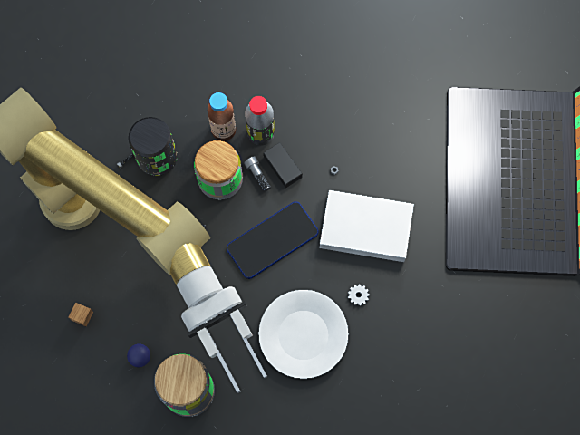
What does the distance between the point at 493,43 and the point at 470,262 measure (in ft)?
1.42

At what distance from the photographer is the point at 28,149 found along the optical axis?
1.65 meters

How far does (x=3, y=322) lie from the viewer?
1889mm

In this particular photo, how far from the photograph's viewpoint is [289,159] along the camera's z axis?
6.380 ft

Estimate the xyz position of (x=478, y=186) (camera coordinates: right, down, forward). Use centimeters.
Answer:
(33.9, -5.6, 194.0)

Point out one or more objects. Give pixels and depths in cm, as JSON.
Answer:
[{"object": "jar", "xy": [184, 385], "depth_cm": 170.8}, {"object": "ball", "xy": [139, 355], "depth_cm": 183.1}]

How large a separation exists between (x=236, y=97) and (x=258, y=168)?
0.15m

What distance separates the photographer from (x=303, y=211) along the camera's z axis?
6.341ft

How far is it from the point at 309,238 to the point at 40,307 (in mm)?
488

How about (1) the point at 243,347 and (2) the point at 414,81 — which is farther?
(2) the point at 414,81

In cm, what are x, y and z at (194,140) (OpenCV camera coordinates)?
(-17.5, -14.0, 198.0)

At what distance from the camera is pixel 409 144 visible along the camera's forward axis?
1.98 meters

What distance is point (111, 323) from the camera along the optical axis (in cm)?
188.7

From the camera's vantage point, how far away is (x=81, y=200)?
1890 mm

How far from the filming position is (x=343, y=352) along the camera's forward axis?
185.1 centimetres

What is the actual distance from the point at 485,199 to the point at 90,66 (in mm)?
770
